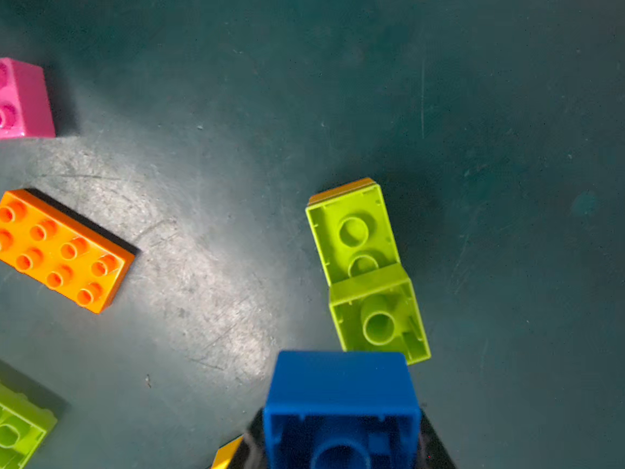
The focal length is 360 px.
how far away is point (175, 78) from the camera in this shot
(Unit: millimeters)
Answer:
Approximately 186 millimeters.
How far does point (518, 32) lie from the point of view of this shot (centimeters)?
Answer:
Roughly 17.6 centimeters.
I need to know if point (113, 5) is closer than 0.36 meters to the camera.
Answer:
yes
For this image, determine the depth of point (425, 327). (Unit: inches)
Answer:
8.1 inches from the camera.
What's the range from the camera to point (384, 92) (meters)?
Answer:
Approximately 0.183 meters.
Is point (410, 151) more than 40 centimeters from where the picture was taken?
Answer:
no
